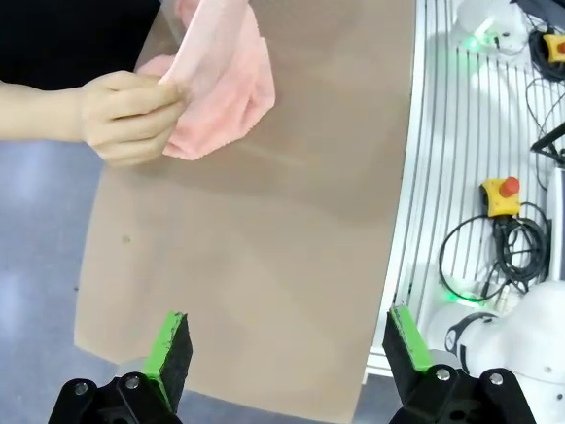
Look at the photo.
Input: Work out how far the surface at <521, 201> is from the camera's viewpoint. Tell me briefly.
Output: The depth of the surface at <521, 201> is 71.8 cm.
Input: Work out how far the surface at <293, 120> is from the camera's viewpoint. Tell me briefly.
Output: The depth of the surface at <293, 120> is 65.4 cm.
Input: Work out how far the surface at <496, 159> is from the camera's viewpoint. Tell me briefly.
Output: The depth of the surface at <496, 159> is 74.0 cm.
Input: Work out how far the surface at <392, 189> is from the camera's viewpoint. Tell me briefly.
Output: The depth of the surface at <392, 189> is 61.6 cm.
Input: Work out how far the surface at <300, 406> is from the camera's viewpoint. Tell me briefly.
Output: The depth of the surface at <300, 406> is 57.9 cm.
